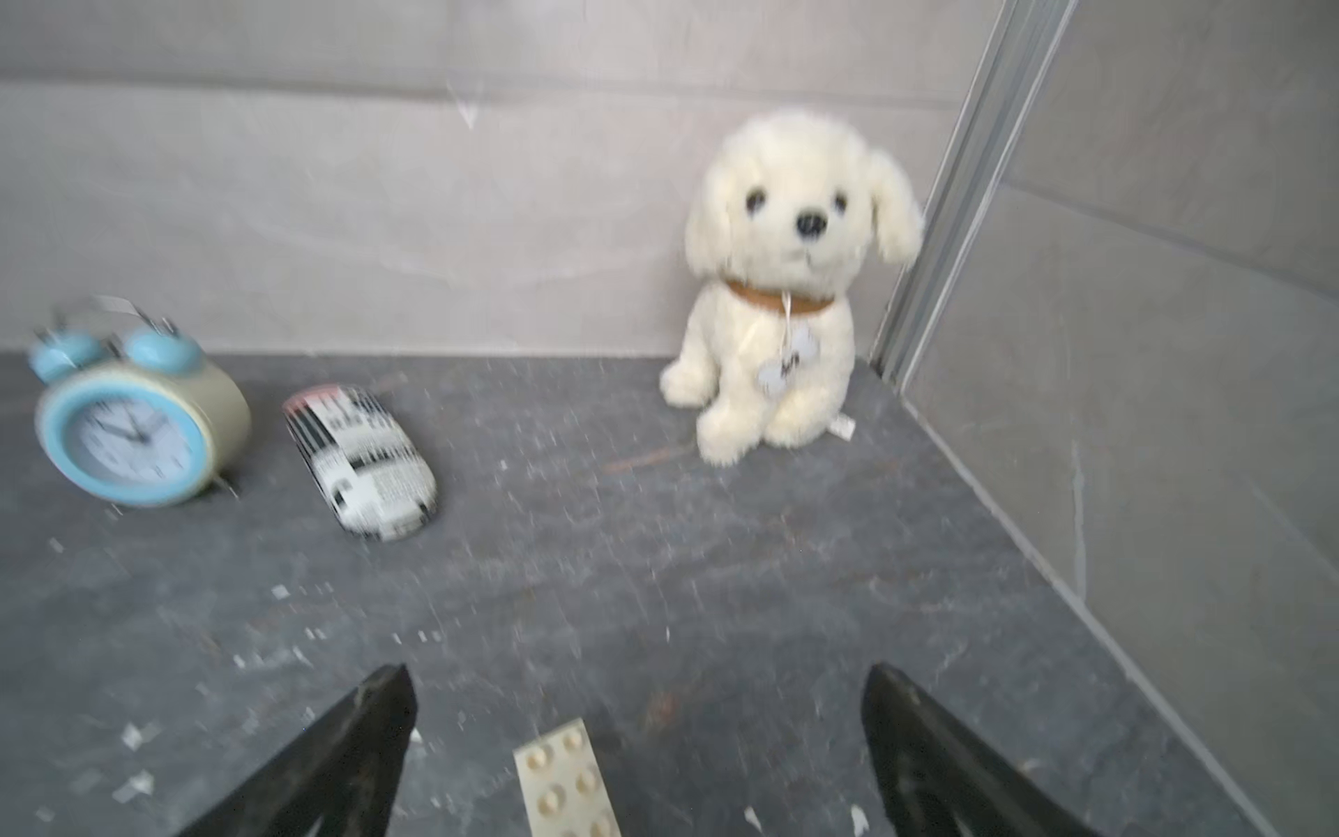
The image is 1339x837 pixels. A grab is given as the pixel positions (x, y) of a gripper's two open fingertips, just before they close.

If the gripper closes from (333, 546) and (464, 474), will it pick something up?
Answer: No

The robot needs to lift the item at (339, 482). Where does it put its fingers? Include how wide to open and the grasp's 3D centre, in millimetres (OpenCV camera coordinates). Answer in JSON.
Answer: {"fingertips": [[299, 496], [420, 442]], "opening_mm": 82, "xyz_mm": [-203, 33, 340]}

